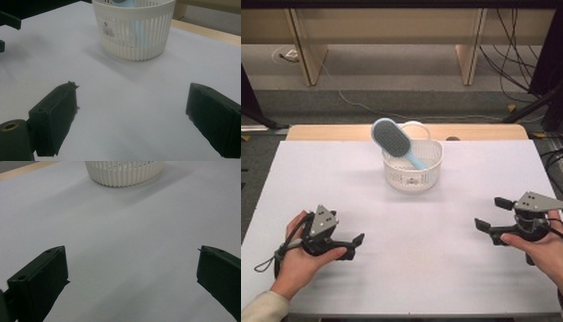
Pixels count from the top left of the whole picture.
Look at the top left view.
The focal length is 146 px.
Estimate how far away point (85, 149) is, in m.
0.172
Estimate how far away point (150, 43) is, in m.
0.265
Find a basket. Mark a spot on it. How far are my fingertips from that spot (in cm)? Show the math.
Where the fingertips would meet: pixel (129, 89), depth: about 11.2 cm
Basket: pixel (134, 37), depth: about 25.3 cm
Ahead = object depth - fingertip depth = 25.3 - 11.2 = 14.1 cm
Right of the fingertips: about 1.9 cm
Down from the fingertips: about -8.1 cm
Straight-line distance = sqrt(ahead^2 + right^2 + down^2) = sqrt(14.1^2 + 1.9^2 + (-8.1)^2) = 16.4 cm
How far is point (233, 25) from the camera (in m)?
1.755
